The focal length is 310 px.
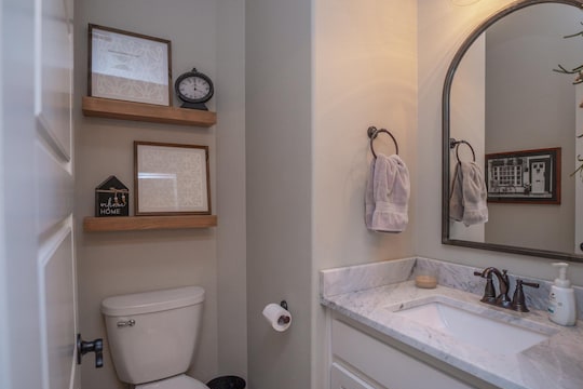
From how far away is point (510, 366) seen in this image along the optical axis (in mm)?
718

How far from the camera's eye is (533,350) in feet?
2.61

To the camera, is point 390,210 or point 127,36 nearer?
point 390,210

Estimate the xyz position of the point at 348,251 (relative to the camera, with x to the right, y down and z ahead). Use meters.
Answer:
(0.24, 0.24, 1.30)

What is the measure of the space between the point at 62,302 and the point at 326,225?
87 centimetres

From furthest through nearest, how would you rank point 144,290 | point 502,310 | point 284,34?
1. point 144,290
2. point 284,34
3. point 502,310

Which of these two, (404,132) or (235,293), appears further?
(235,293)

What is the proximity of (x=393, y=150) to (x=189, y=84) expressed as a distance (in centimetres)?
116

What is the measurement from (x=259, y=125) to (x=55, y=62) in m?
1.15

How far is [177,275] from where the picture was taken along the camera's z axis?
1.76 metres

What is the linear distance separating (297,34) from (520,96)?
91 centimetres

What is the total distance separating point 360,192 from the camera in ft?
4.34

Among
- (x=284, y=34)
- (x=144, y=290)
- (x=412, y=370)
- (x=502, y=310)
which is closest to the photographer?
(x=412, y=370)

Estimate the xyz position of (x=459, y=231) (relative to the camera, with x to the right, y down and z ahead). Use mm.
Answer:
(736, 163, 1345)

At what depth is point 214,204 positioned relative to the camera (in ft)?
6.05

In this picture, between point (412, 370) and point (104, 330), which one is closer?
point (412, 370)

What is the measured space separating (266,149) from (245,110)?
0.38 meters

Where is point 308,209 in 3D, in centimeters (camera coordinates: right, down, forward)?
(7, 6, 124)

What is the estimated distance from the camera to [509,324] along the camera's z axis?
1024 mm

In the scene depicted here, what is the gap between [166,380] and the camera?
1.52 meters

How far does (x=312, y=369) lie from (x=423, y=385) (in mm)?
486

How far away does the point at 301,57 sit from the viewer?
1.28 m

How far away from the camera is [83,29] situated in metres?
1.56
